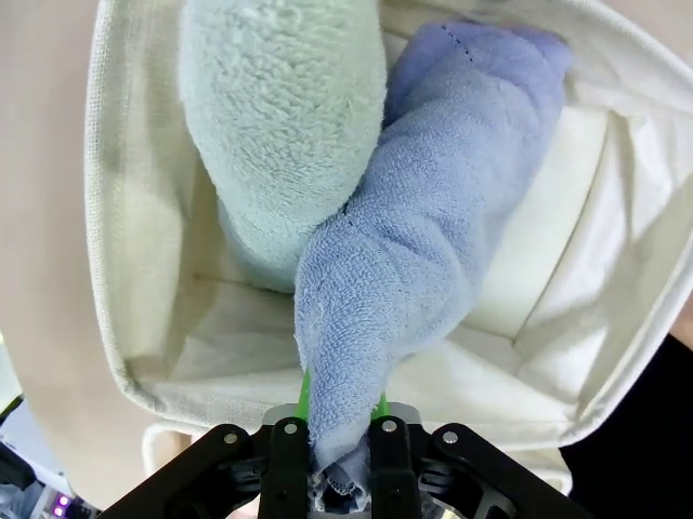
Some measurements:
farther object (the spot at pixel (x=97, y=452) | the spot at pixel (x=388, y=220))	spot at pixel (x=97, y=452)
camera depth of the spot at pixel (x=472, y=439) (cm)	9
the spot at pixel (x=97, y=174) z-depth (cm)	12
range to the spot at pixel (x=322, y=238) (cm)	13
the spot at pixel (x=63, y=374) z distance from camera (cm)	35
